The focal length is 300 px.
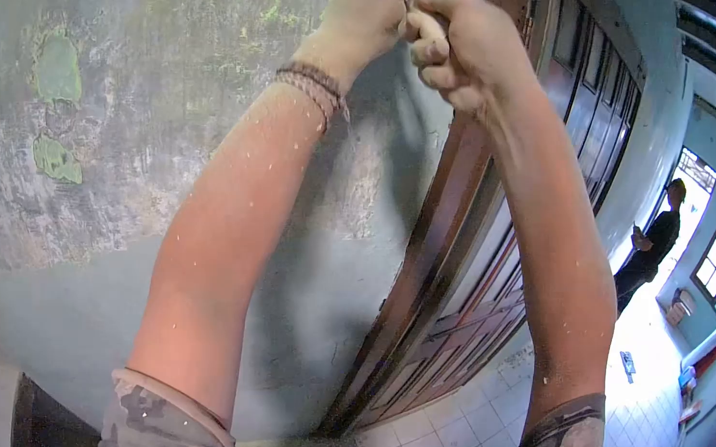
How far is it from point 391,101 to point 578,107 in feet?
1.354

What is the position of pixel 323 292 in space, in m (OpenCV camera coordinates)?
(-0.060, 0.123, 0.520)

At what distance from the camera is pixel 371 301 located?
1.899 ft

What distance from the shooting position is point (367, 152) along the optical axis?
37.6cm

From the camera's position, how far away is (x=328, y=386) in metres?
0.776

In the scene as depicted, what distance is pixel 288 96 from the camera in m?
0.182

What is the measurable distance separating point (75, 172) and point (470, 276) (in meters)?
0.694

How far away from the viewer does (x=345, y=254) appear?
474 mm

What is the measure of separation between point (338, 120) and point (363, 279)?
0.295 meters

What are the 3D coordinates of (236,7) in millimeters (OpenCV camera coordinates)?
(-115, -214, 218)

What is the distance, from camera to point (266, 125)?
0.591 feet

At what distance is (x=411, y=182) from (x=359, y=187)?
0.084 meters

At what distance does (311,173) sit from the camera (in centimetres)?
36.7

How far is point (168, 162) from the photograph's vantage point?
0.924 feet

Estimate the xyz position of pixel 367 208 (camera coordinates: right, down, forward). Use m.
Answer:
(0.014, -0.021, 0.432)

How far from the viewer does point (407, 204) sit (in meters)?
0.455

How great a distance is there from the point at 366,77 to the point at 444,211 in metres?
0.257
